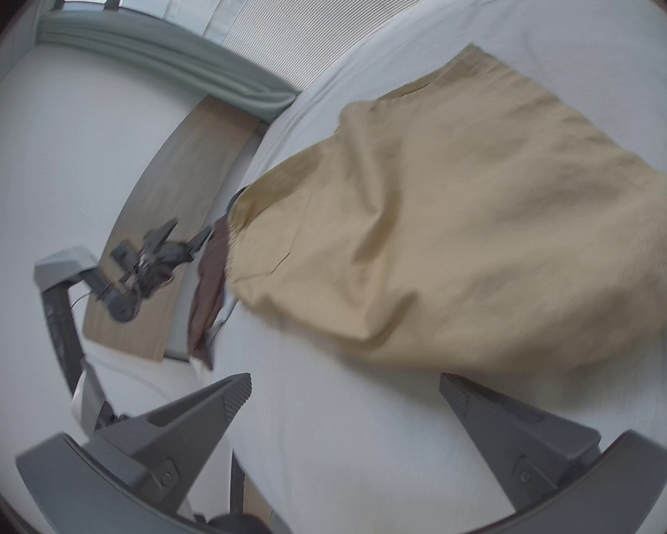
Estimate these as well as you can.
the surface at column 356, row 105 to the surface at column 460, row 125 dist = 11.6 centimetres
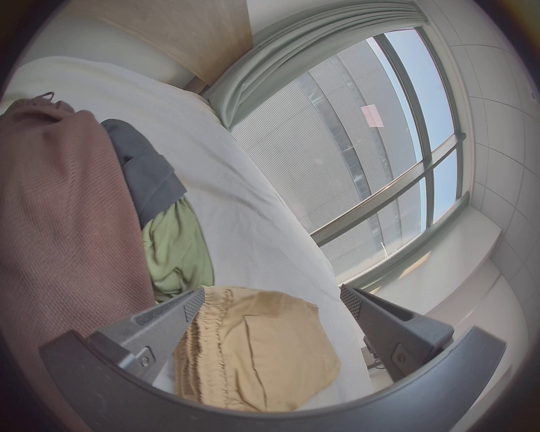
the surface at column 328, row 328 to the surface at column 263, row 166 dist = 108.2 centimetres
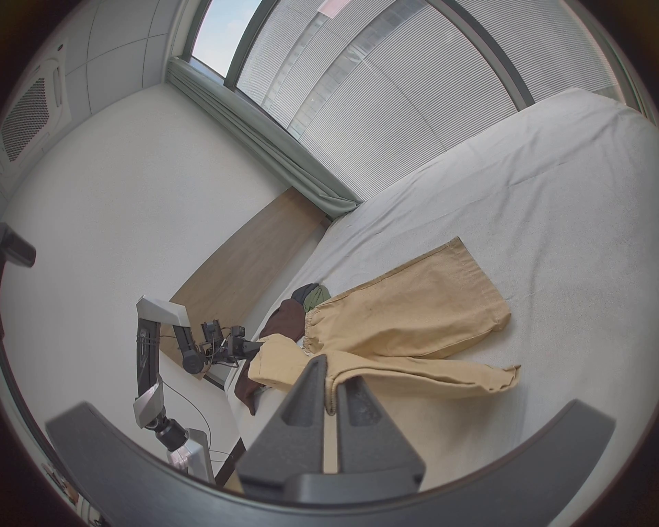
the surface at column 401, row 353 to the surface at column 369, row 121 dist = 125.8 centimetres
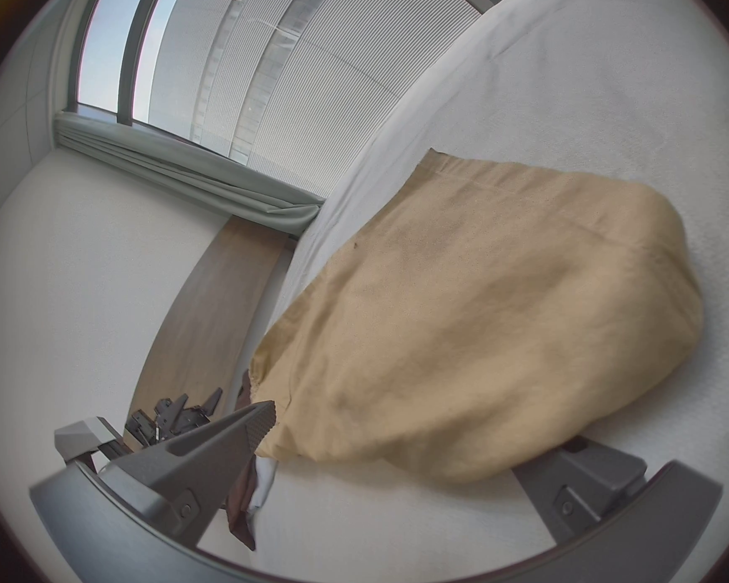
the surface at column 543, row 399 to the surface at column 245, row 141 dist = 144.2 centimetres
